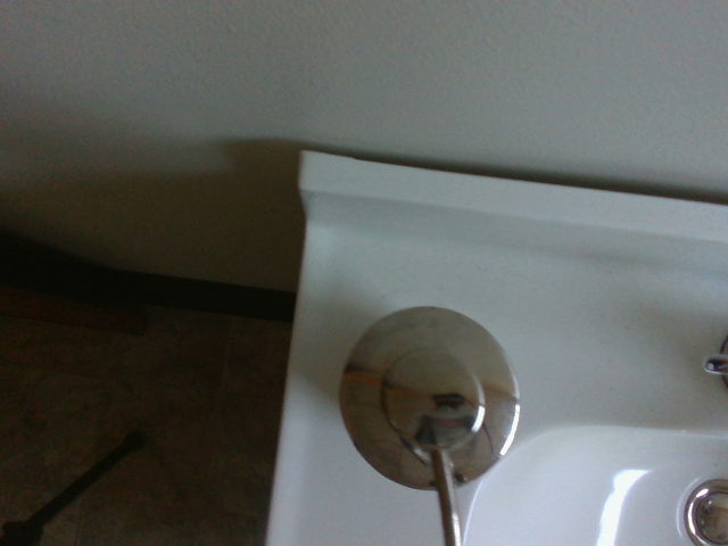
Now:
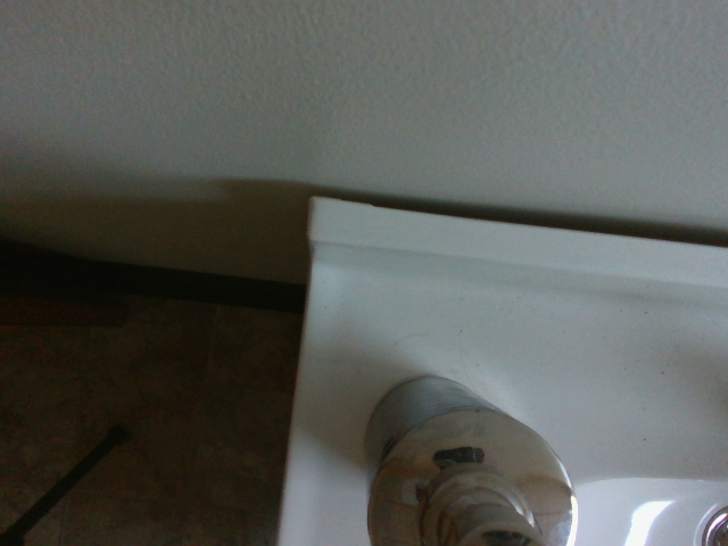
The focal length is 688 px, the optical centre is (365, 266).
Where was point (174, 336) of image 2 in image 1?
[191, 345]
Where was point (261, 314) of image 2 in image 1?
[275, 325]
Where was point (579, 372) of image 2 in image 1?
[550, 326]
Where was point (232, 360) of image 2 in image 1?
[247, 369]
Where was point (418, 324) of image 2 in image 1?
[402, 280]
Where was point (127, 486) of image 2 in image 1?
[142, 491]
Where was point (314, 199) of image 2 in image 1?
[304, 152]
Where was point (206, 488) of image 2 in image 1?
[218, 495]
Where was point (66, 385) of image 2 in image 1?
[87, 391]
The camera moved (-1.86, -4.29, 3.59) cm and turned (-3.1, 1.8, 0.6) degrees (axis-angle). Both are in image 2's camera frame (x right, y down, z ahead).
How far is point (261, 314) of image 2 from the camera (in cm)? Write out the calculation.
In image 1: (275, 325)
Lens distortion: small
Corrected for the turn = (275, 325) rotated by (3.1, -1.8, -0.6) degrees = (254, 289)
Disparity in y = 289 - 314 = -25 px
Pixels from centre = 289 - 266 = 23 px
Depth = (focal length * move down - pixels from centre * move ahead) / disparity = (688 * (-4.29) - 23 * 3.59) / (-25) = (-2951.52 - 82.57) / (-25) = -3034.09 / (-25) = 121.4 cm
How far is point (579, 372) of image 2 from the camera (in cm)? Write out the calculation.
In image 1: (550, 326)
Lens distortion: small
Corrected for the turn = (550, 326) rotated by (3.1, -1.8, -0.6) degrees = (527, 287)
Disparity in y = 287 - 372 = -85 px
Pixels from centre = 287 - 266 = 21 px
Depth = (focal length * move down - pixels from centre * move ahead) / disparity = (688 * (-4.29) - 21 * 3.59) / (-85) = (-2951.52 - 75.39) / (-85) = -3026.91 / (-85) = 35.6 cm
